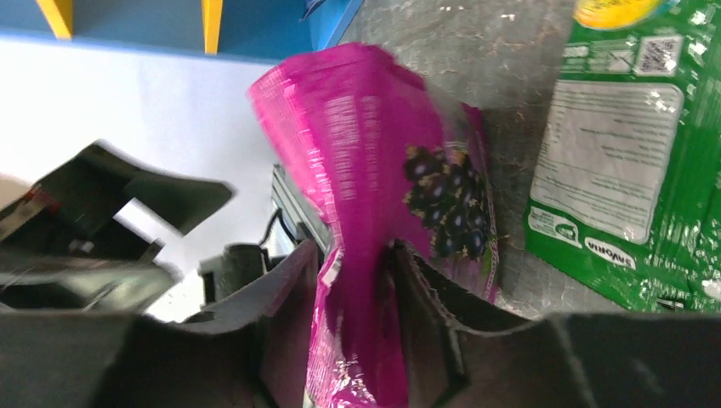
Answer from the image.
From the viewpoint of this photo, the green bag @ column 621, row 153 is 14 cm away.
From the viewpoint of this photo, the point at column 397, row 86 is 14 cm away.
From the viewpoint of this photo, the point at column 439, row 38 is 26 cm away.
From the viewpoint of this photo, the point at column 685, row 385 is 3 cm away.
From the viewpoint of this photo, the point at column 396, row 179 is 14 cm away.
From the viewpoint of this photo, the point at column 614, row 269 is 15 cm away.
